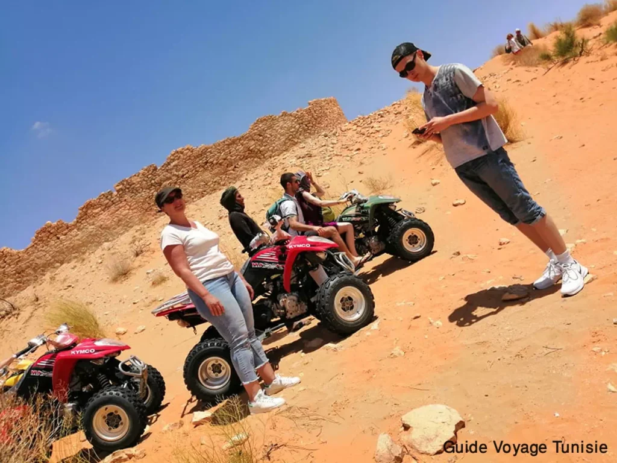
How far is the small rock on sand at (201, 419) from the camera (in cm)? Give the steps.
Endpoints: (191, 418), (211, 418)
Real span ≈ 15.9 cm
Apparent span = 211 − 191 = 20 px
Focal length ≈ 460 px
Depth = focal length × real span / apparent span = 460 × 15.9 / 20 = 365.7 cm
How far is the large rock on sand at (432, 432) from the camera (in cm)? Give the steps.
Endpoints: (400, 421), (464, 421)
Real span ≈ 32.3 cm
Apparent span = 464 − 400 = 64 px
Depth = focal length × real span / apparent span = 460 × 32.3 / 64 = 232.2 cm
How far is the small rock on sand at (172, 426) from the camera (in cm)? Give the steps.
Endpoints: (162, 429), (183, 423)
Real span ≈ 19.3 cm
Apparent span = √((183 − 162)² + (429 − 423)²) = 22 px
Depth = focal length × real span / apparent span = 460 × 19.3 / 22 = 403.5 cm
